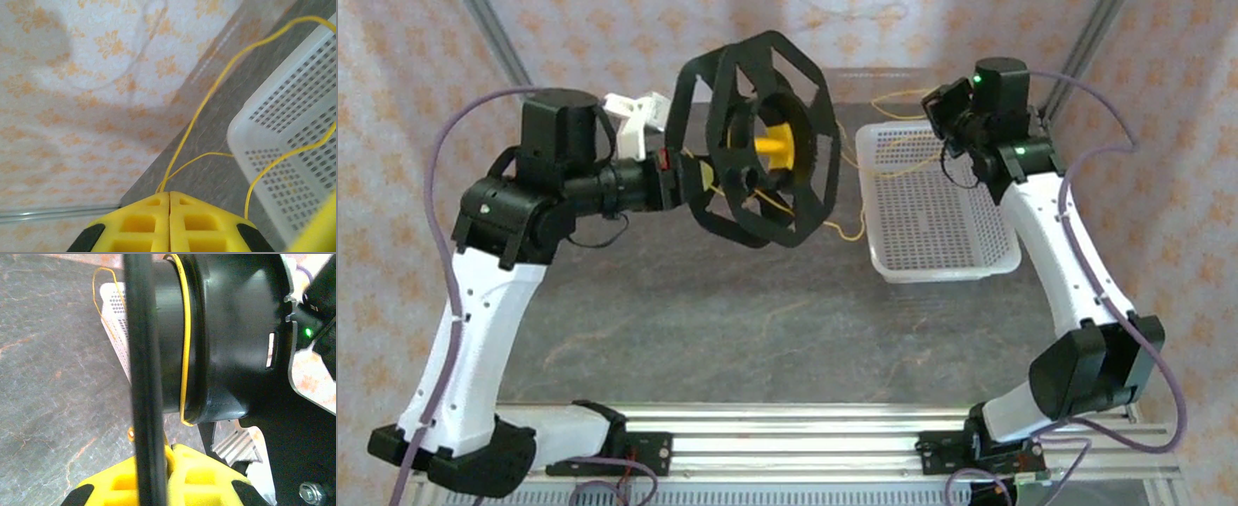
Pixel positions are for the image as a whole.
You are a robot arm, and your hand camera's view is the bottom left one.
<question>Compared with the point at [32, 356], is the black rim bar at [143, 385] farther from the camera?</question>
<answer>No.</answer>
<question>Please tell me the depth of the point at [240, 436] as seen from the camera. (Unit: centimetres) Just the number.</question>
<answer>81.6</answer>
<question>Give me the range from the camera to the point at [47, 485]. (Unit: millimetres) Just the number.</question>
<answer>384</answer>
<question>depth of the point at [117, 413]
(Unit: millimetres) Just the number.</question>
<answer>524</answer>
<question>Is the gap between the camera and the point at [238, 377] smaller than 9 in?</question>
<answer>Yes.</answer>
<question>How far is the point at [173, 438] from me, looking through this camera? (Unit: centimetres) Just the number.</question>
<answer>60.8</answer>
